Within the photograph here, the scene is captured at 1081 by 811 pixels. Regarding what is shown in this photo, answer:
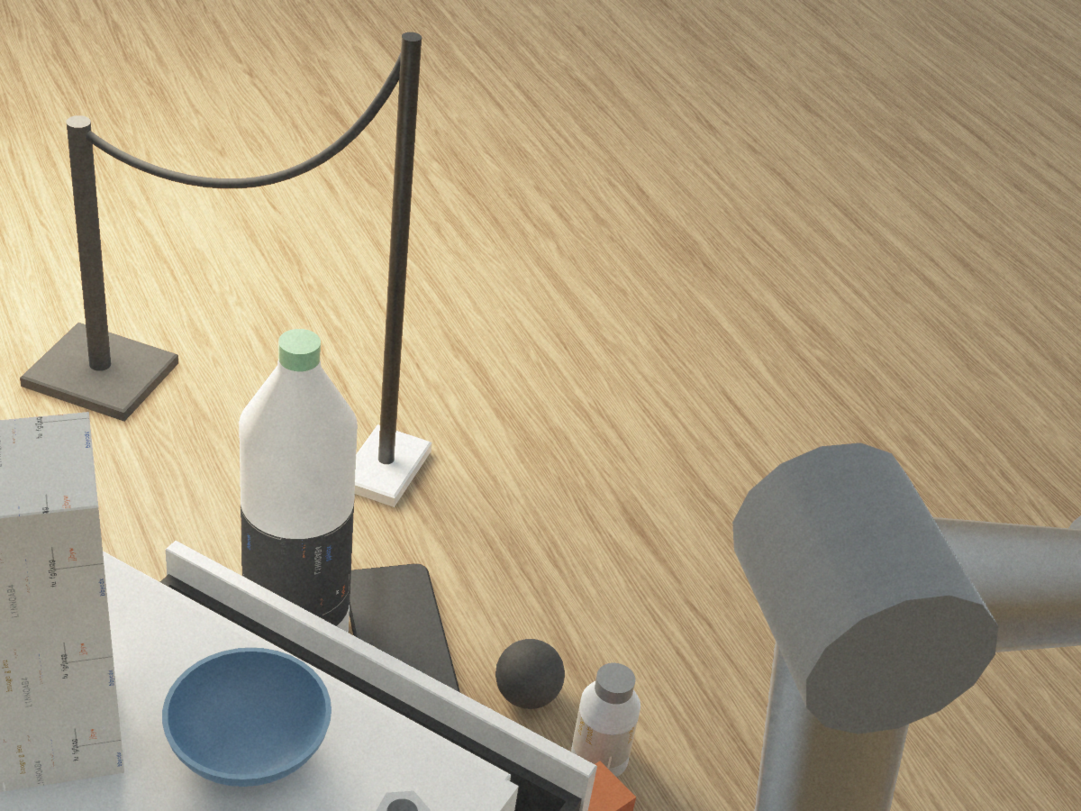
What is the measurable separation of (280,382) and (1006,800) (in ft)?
2.204

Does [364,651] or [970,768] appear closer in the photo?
[364,651]

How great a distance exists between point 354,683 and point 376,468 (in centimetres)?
36.3

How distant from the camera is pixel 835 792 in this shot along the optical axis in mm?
607

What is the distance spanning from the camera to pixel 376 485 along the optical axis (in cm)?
145.6

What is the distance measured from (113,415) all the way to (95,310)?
4.01 inches

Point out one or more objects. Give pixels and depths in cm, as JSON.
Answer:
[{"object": "phone", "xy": [402, 618], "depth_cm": 134.2}, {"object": "ball", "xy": [530, 673], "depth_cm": 125.6}]

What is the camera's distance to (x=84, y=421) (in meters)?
0.762

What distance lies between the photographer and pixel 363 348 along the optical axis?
64.39 inches

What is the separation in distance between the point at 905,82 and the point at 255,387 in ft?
3.726

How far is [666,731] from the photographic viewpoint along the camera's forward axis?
1.290 meters

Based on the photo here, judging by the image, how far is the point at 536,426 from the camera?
5.147ft

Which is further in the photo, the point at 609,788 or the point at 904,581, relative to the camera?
the point at 609,788

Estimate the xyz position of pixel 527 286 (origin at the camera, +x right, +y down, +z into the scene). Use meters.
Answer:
(-0.015, -0.133, 1.753)

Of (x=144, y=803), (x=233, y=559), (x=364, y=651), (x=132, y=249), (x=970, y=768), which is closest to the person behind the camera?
(x=144, y=803)

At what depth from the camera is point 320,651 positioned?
1154 millimetres

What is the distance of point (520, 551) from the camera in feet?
4.695

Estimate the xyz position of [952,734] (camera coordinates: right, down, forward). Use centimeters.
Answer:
(34.6, 27.6, 132.0)
